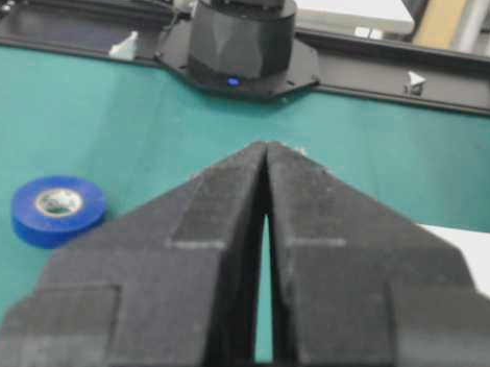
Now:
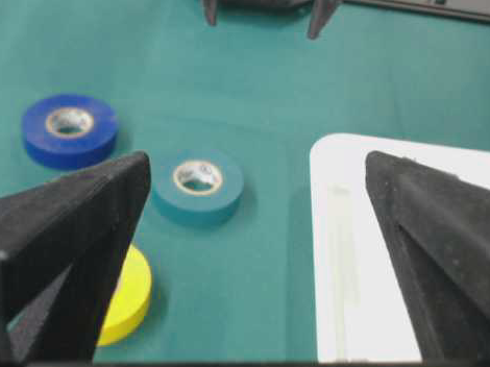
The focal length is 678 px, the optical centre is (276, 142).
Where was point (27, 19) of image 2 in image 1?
[20, 106]
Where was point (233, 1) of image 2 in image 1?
[218, 91]
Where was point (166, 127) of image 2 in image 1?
hidden
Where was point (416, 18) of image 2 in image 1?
[394, 108]
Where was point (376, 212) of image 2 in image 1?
moved
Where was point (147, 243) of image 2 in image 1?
hidden
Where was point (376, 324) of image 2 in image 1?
out of view
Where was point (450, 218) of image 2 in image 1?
on the gripper
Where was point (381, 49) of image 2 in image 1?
[361, 136]
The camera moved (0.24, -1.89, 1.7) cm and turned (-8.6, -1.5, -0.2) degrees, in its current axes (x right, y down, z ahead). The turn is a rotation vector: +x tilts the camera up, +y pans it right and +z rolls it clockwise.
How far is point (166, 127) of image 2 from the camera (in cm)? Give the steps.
Same point in image 1: hidden, so can't triangulate
Depth ≈ 57.4 cm
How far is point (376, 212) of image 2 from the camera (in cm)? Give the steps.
Same point in image 1: it moved, so can't triangulate
Depth ≈ 15.1 cm
